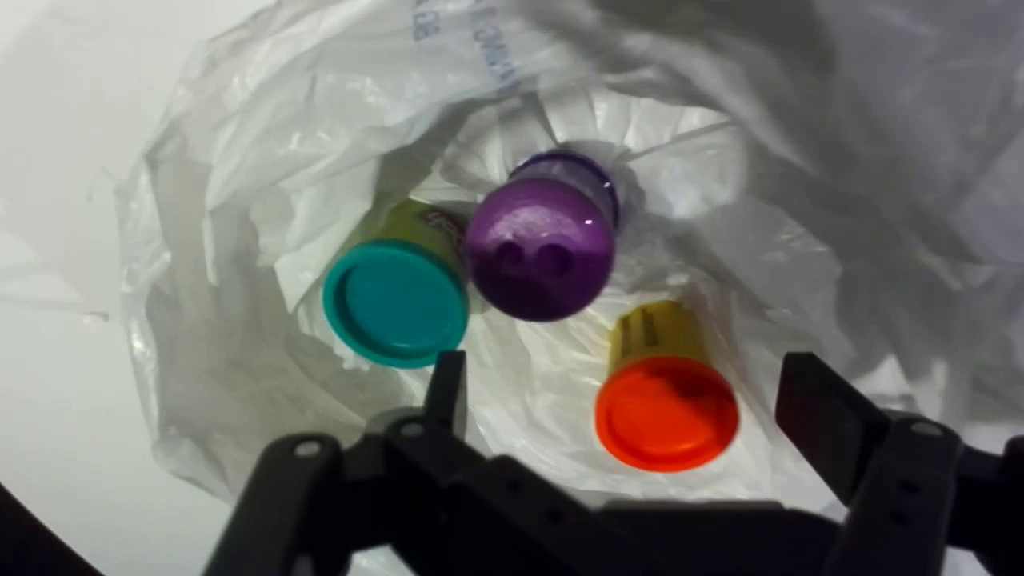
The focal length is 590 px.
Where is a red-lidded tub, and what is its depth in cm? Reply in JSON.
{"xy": [666, 412], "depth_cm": 21.4}
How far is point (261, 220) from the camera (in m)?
0.191
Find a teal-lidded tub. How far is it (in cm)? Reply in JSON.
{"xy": [395, 304], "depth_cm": 20.5}
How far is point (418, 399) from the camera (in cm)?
27.7
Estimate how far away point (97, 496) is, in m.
0.397
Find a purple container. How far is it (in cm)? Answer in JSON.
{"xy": [540, 248], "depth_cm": 17.1}
